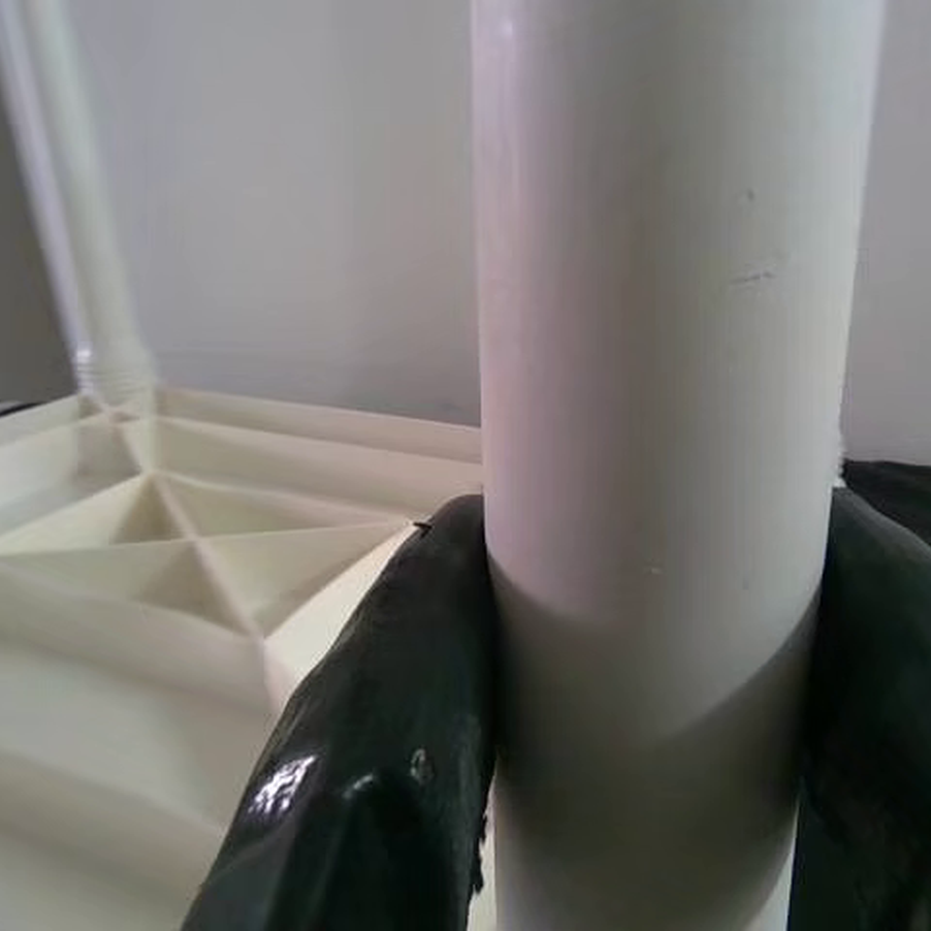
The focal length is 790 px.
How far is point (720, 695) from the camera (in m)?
0.07
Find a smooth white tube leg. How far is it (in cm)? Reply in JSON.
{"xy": [672, 146], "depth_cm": 5.7}
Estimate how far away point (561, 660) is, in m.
0.07
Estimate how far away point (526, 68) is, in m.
0.06
